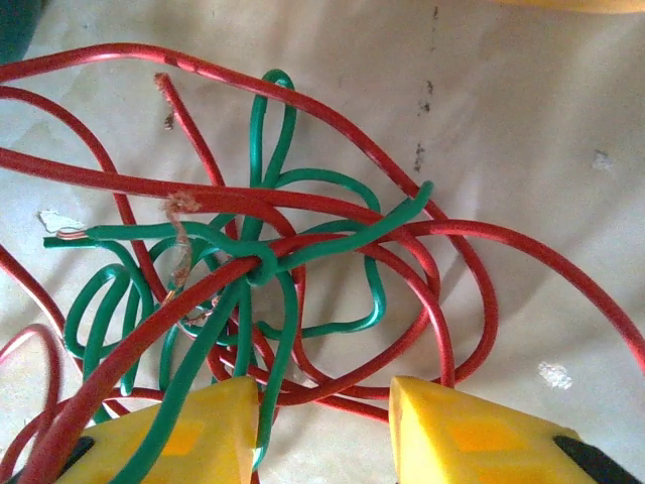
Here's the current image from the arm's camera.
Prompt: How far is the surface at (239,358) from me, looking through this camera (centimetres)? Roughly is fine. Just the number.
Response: 9

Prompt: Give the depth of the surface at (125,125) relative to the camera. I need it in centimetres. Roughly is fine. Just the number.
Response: 11

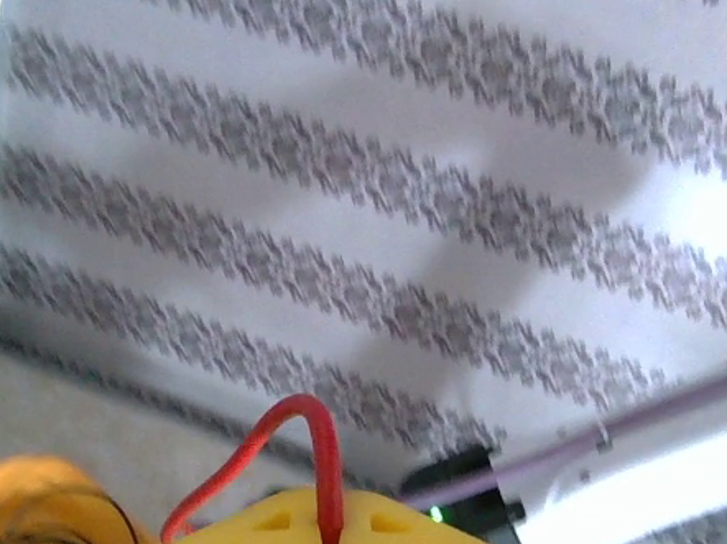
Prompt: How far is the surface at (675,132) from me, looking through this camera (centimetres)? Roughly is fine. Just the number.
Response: 61

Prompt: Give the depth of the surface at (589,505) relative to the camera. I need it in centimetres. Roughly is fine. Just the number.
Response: 33

